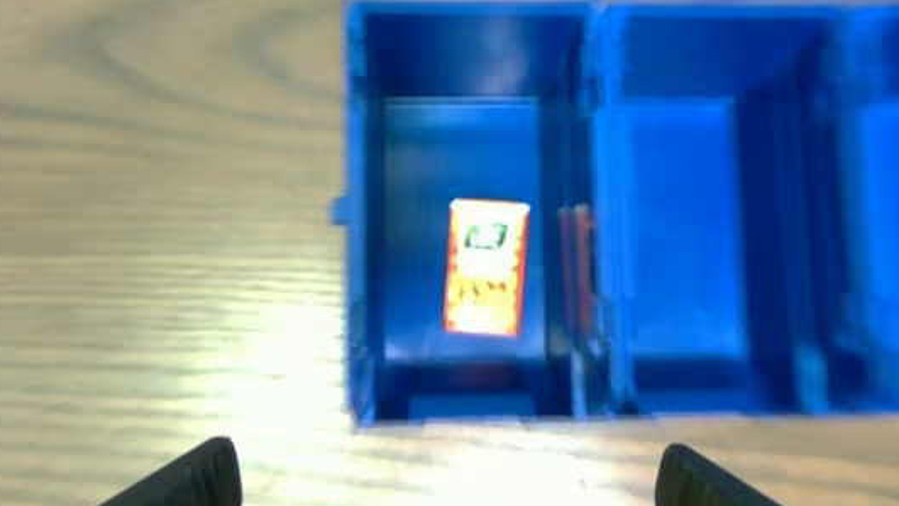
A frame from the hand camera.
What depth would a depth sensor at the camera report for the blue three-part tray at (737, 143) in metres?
Somewhere near 0.298 m.

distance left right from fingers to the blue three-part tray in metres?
0.149 m right to line up with the blue three-part tray.

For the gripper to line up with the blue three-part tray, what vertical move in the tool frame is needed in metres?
Target offset 0.005 m up.

